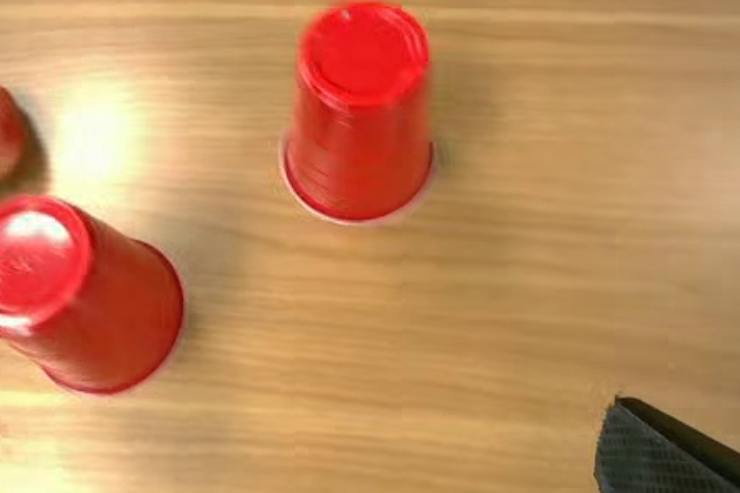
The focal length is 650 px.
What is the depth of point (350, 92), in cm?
30.5
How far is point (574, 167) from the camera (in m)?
0.401
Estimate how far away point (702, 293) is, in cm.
36.7
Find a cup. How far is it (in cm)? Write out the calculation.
Pixel: (79, 295)
Edge pixels: (34, 360), (106, 223)
Apparent size = sqrt((106 - 34)**2 + (360 - 223)**2) = 155 px
Physical size ~ 7.2 cm
Depth = focal length * physical size / apparent size = 650 * 7.2 / 155 = 30.2 cm
